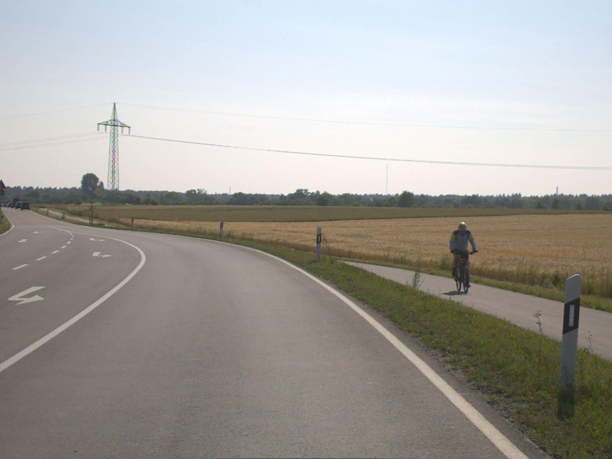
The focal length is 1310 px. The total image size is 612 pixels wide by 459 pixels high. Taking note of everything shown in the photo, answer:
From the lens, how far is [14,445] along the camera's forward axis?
27.9ft

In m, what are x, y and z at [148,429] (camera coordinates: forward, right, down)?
(9.24, -1.11, 1.40)

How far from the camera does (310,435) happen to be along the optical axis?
8865mm

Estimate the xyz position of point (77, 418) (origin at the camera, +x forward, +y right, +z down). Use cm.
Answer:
(972, -169, 139)

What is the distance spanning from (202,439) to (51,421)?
1.36 metres

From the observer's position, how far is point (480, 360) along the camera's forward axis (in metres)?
13.3

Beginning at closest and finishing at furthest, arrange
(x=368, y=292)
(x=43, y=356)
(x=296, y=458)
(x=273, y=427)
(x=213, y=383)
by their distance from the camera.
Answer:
(x=296, y=458) → (x=273, y=427) → (x=213, y=383) → (x=43, y=356) → (x=368, y=292)

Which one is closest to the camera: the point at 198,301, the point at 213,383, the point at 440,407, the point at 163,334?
the point at 440,407

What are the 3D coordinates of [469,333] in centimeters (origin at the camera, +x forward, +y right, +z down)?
(1583, 197, 125)

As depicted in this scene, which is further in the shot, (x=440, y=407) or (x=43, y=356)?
(x=43, y=356)

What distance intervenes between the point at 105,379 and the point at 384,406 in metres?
2.95

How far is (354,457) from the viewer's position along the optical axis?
818 cm

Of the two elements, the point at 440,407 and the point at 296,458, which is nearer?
the point at 296,458

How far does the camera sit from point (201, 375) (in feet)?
40.1

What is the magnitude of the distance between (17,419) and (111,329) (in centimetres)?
714

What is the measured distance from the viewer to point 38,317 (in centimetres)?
1859

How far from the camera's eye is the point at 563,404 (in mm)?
10257

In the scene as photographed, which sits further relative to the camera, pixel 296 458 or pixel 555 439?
pixel 555 439

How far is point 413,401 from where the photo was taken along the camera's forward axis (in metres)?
10.6

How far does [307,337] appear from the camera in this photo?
51.8 ft

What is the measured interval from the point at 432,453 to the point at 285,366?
464 centimetres

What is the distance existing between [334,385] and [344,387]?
265 millimetres

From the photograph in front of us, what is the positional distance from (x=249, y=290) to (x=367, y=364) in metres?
11.5
